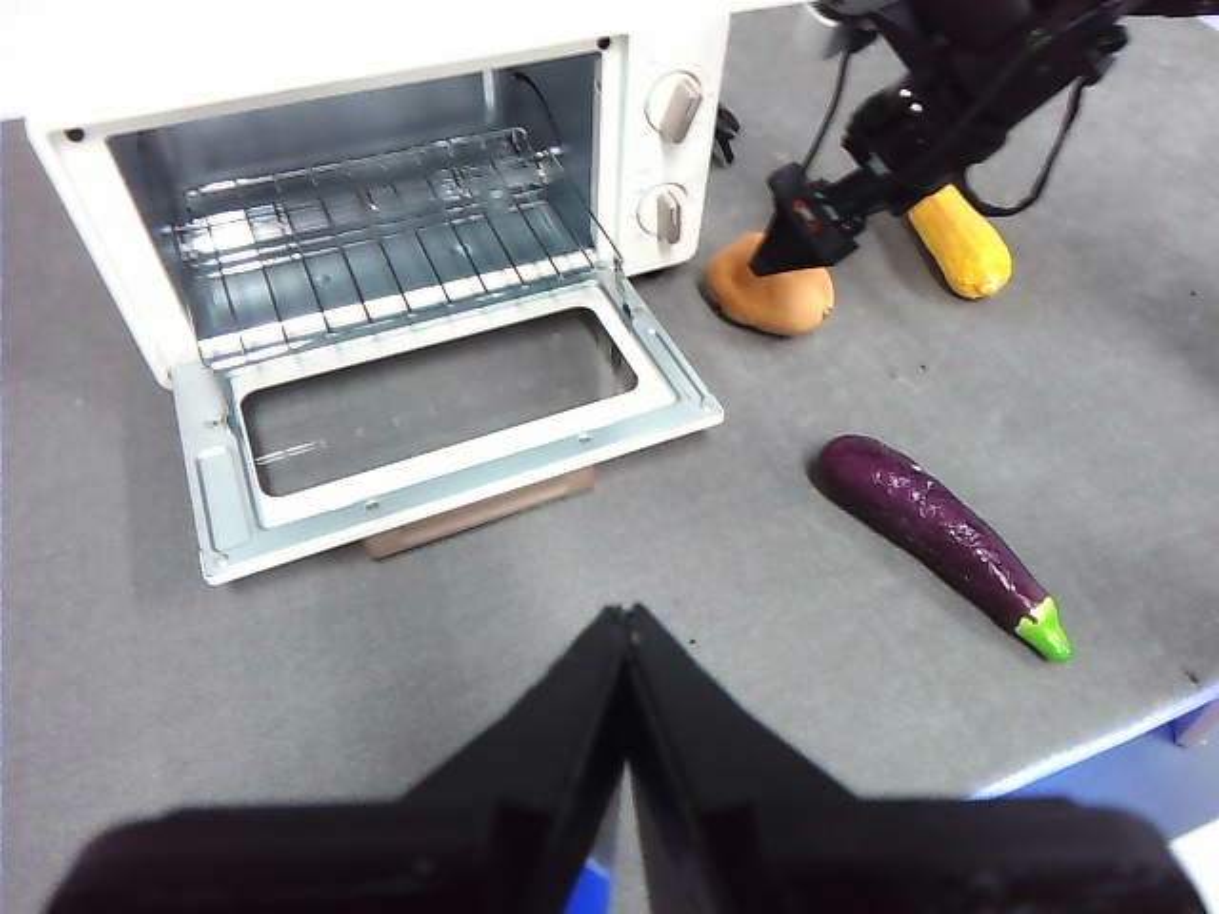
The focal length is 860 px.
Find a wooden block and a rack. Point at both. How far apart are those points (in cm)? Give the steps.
Wooden block: pixel (404, 537), depth: about 48.4 cm
Rack: pixel (298, 258), depth: about 58.3 cm
Gap in the image plane: about 20.3 cm
Depth gap = 58.3 - 48.4 = 9.9 cm
Distance = sqrt(gap in the image plane^2 + depth gap^2) = sqrt(20.3^2 + 9.9^2) = 22.6 cm
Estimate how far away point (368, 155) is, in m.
0.648
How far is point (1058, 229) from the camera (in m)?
0.711
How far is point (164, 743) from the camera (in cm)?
41.9
